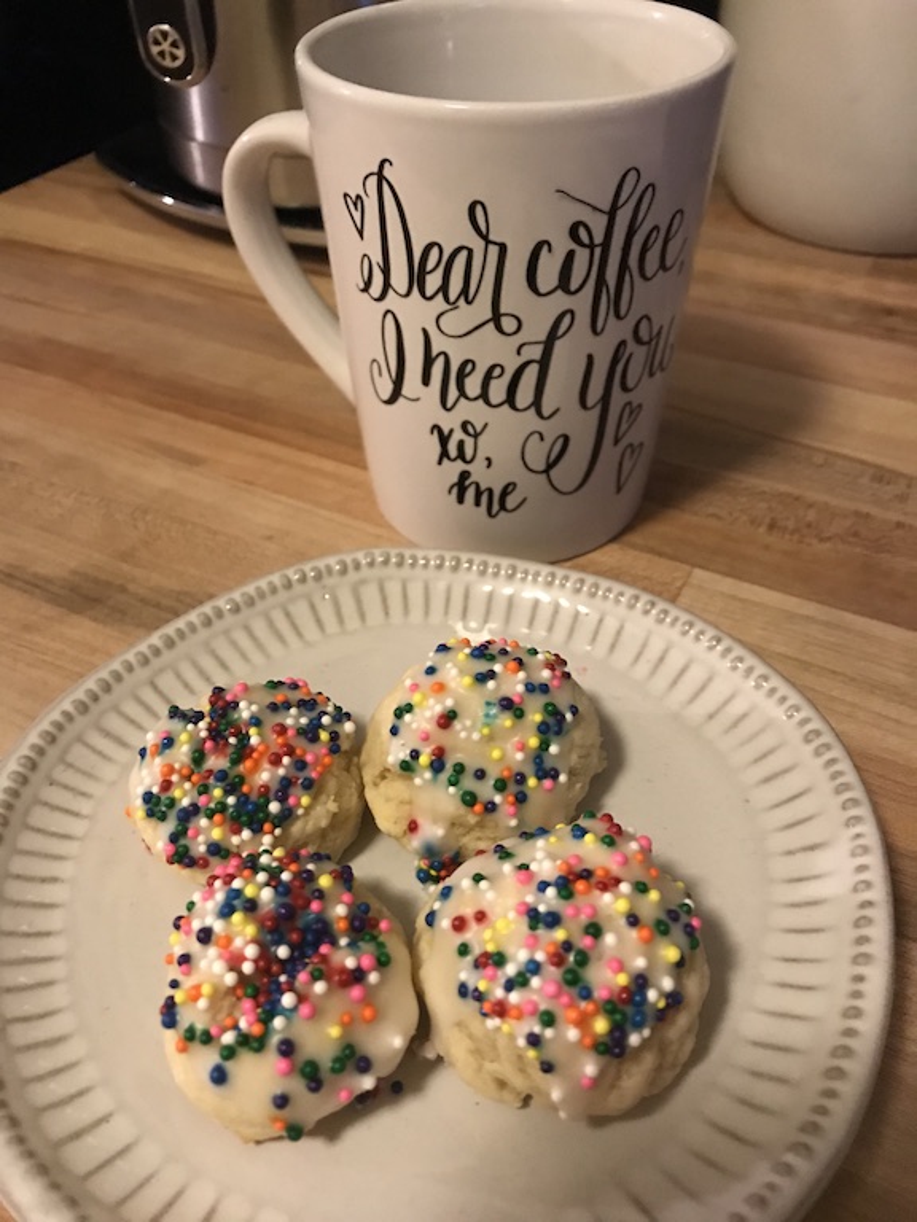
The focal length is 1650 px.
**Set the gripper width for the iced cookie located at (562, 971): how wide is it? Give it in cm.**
5.2

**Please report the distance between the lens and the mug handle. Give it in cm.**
38.5

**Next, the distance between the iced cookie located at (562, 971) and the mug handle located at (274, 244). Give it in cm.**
18.6

